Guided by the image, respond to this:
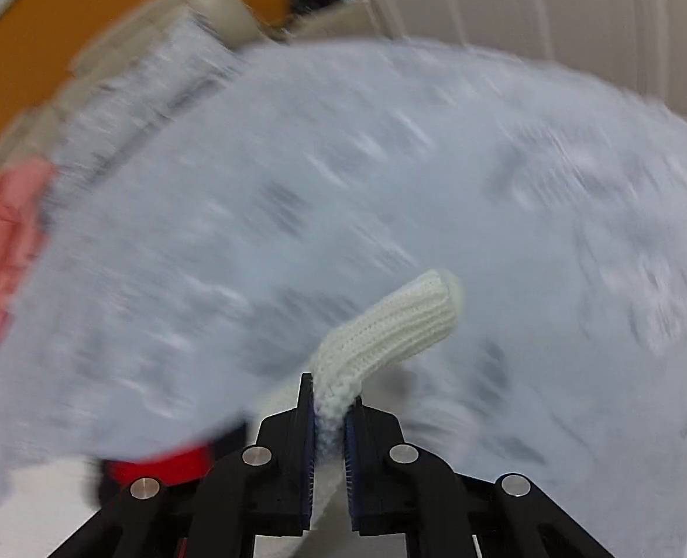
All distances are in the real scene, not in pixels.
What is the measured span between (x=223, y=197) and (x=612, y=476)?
482 mm

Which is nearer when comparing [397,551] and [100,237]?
[397,551]

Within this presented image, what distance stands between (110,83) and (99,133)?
27.5 centimetres

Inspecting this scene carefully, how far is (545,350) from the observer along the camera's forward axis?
18.1 centimetres

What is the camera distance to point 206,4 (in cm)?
115.6

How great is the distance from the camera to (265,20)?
152.7cm

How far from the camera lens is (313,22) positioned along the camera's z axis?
52.95 inches

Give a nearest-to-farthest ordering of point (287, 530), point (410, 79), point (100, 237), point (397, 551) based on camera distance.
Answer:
point (287, 530) → point (397, 551) → point (410, 79) → point (100, 237)

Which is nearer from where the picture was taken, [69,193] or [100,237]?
[100,237]

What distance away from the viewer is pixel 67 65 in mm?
1107

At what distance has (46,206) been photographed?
980 millimetres

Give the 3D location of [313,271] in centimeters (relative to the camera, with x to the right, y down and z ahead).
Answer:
(-2.4, -0.6, 29.2)

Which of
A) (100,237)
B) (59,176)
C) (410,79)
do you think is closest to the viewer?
(410,79)

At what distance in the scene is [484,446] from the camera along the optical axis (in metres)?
0.164

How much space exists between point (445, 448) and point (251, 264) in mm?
237

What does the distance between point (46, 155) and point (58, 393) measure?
1.355 m

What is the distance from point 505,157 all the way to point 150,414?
0.386 metres

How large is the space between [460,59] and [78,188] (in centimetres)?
122.6

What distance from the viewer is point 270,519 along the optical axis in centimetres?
5.8

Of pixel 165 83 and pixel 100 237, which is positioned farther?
pixel 165 83

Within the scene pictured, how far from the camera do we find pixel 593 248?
7.98 inches

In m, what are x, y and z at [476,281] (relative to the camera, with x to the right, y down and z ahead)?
(0.087, 0.001, 0.227)

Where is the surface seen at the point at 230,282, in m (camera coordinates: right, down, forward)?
(-0.107, 0.003, 0.331)
